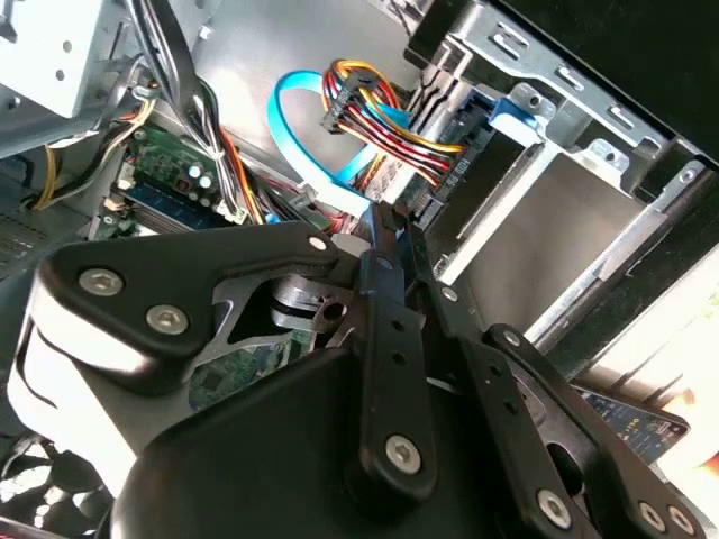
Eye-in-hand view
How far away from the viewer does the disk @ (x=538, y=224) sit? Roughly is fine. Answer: About 26 cm.
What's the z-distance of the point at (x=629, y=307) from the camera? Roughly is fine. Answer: About 17 cm.
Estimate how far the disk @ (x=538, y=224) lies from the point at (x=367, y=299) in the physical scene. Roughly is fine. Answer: About 19 cm.
